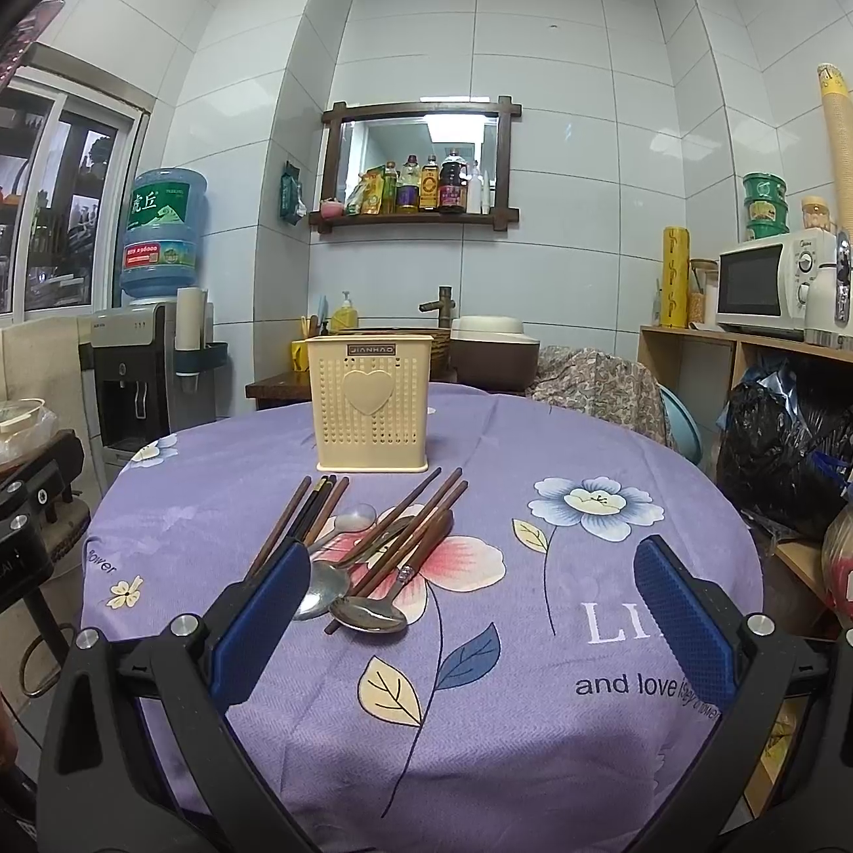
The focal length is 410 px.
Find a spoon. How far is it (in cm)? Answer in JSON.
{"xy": [363, 614], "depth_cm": 21.4}
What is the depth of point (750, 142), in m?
0.818
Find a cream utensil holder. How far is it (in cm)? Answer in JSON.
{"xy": [366, 380], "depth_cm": 43.2}
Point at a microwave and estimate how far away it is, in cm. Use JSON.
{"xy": [764, 277], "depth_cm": 78.9}
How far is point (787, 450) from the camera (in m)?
0.608
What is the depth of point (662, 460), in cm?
52.0
